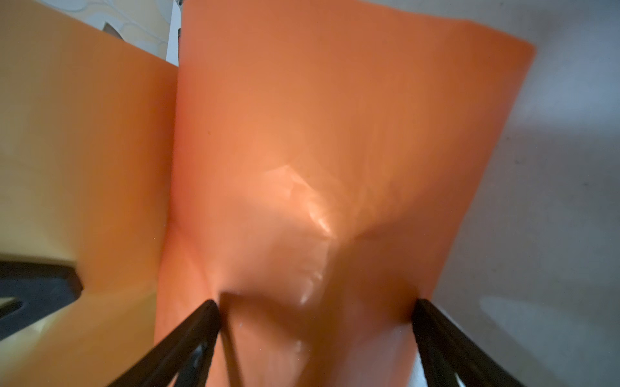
Out of the point at (x=149, y=361) and the point at (x=513, y=236), the one further from the camera is the point at (x=513, y=236).
The depth of the paper located at (x=335, y=134) is 6.4 cm.
The distance between the lens and the point at (x=192, y=302) is 11.1 cm.
In camera coordinates, the point at (x=63, y=214) has a depth of 9.9 cm.
Measured from the camera, the point at (x=256, y=289) is 8.7 cm away.
From the viewpoint of this photo, the point at (x=305, y=173) is 6.8 cm away.
